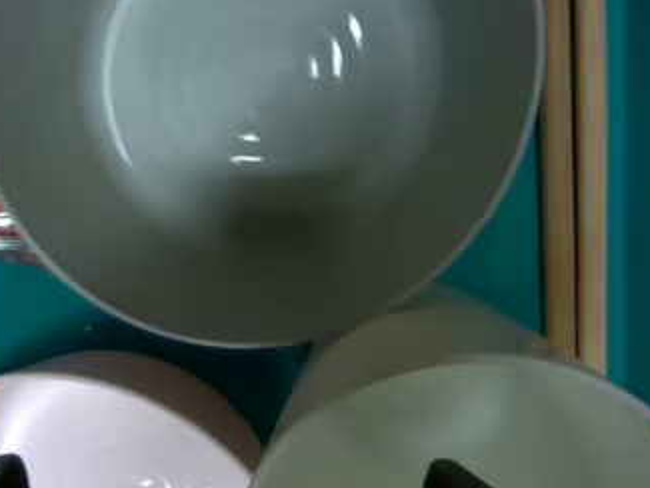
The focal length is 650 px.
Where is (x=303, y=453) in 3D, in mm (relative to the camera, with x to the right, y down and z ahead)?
(-4, 35, 108)

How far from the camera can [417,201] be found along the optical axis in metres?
0.164

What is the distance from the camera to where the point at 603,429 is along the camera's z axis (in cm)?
11.7

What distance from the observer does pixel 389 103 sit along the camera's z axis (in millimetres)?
175

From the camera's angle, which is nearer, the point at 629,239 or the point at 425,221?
the point at 425,221

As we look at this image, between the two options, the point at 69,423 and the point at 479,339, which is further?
the point at 69,423

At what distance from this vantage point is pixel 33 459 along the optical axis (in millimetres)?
193

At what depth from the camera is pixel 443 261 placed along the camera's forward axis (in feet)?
0.456

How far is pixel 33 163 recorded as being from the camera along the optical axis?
14.5cm

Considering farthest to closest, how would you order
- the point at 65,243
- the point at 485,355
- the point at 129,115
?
the point at 129,115 → the point at 65,243 → the point at 485,355

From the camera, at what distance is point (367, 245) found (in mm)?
165

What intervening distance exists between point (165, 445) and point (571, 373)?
0.130 m

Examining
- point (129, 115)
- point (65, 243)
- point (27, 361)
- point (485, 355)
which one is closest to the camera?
point (485, 355)

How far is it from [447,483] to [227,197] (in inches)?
4.36

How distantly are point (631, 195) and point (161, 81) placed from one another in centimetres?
12.7

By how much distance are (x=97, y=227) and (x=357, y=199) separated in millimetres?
69

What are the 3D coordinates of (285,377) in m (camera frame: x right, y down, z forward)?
(-0.013, 0.040, 0.194)

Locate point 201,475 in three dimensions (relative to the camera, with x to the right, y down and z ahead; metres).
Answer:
(-0.039, 0.072, 0.197)

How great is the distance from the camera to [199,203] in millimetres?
178

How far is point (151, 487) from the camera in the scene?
200 mm

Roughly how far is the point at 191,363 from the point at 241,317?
0.180 feet

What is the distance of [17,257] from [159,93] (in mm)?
66
